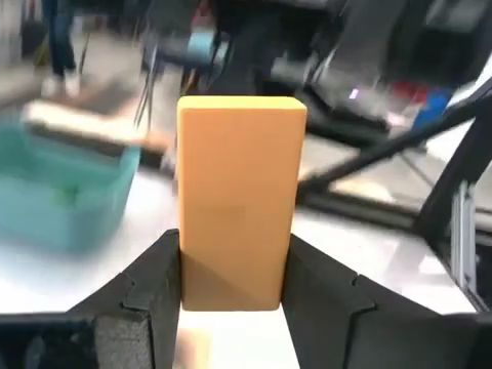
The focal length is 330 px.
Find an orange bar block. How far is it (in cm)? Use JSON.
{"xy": [241, 131], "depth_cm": 7.5}
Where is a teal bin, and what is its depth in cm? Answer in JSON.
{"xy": [15, 200], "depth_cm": 31.3}
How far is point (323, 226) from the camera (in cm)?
49.3
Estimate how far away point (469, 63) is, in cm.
13.1
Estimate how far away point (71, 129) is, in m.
0.590
